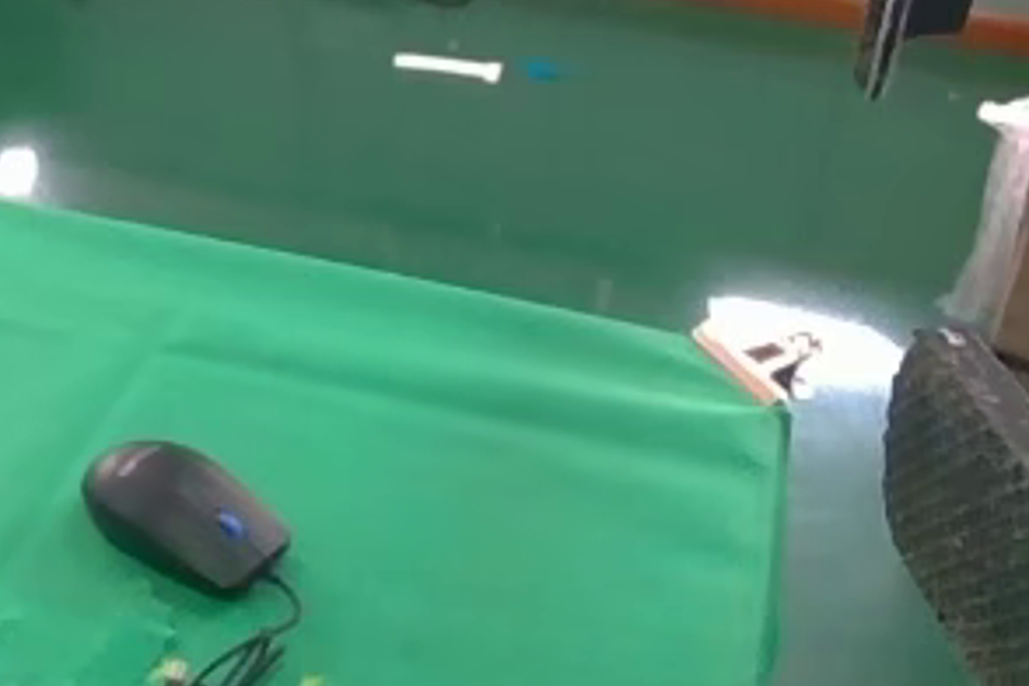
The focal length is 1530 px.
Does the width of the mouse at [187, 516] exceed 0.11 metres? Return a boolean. false
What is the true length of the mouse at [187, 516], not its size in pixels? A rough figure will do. The true length of the mouse at [187, 516], not its pixel size, is 0.10 metres.
